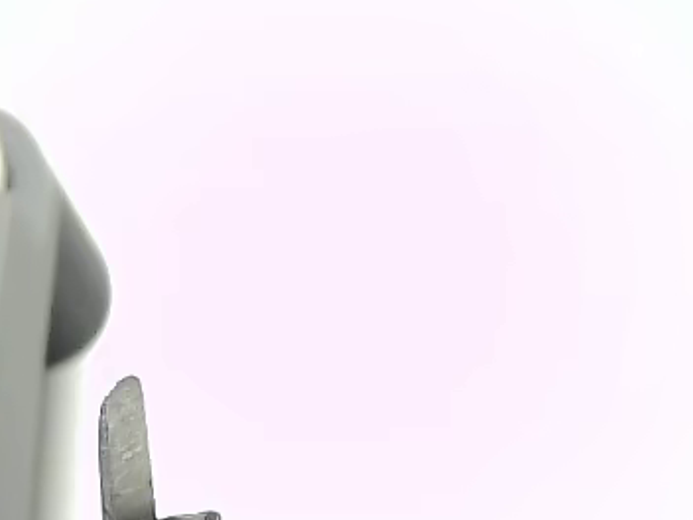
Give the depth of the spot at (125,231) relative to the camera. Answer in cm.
40.3 cm

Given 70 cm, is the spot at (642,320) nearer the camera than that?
Yes

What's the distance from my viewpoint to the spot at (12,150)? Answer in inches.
12.9 in

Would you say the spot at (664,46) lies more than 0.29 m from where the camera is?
Yes

